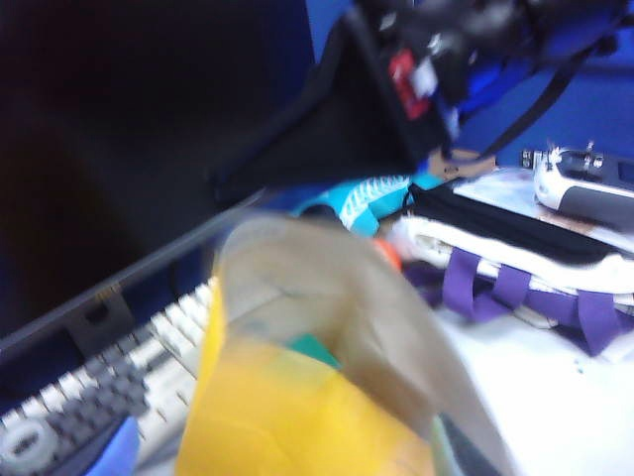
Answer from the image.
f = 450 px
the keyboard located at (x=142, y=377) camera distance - 48 cm
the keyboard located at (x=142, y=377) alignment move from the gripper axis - 19 cm to the left and 28 cm down
